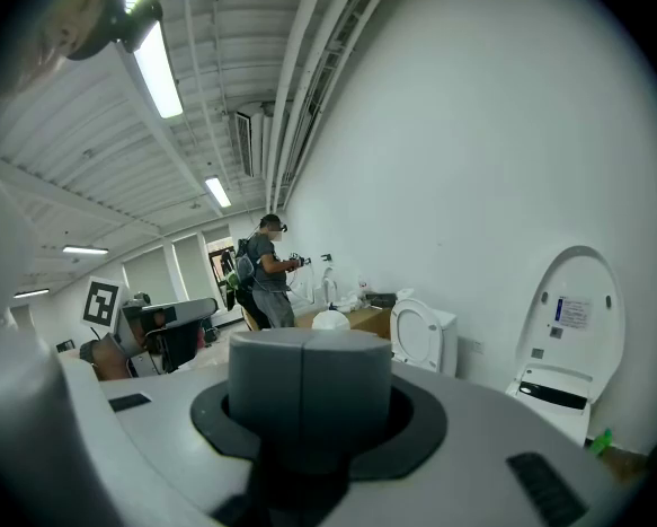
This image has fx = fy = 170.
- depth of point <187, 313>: 0.18m
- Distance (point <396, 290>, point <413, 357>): 0.57m
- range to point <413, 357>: 0.84m
